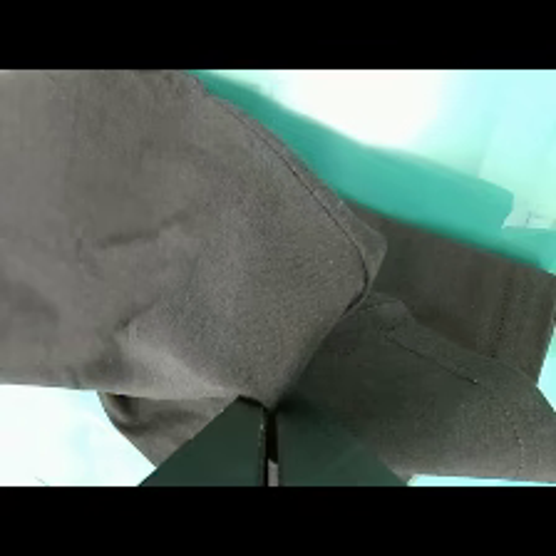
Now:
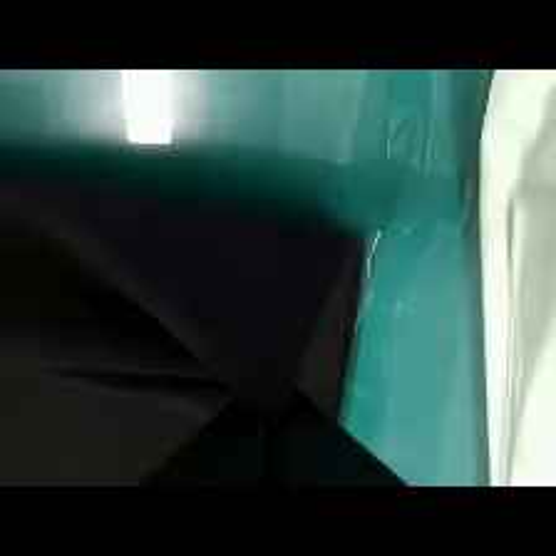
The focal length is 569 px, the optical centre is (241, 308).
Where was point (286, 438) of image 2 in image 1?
on the gripper
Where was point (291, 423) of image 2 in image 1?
on the gripper
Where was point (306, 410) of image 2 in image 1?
on the gripper
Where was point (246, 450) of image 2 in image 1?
on the gripper
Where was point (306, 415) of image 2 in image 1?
on the gripper
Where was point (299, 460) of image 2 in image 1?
on the gripper
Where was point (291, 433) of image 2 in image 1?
on the gripper
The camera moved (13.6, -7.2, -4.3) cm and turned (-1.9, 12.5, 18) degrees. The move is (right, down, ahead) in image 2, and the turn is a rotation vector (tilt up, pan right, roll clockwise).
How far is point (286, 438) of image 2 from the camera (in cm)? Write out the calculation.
Same point in image 1: it moves with the camera, so can't triangulate
Depth by eye ≈ 13.2 cm
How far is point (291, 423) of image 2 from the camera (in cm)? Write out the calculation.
Same point in image 1: it moves with the camera, so can't triangulate
Depth by eye ≈ 13.2 cm
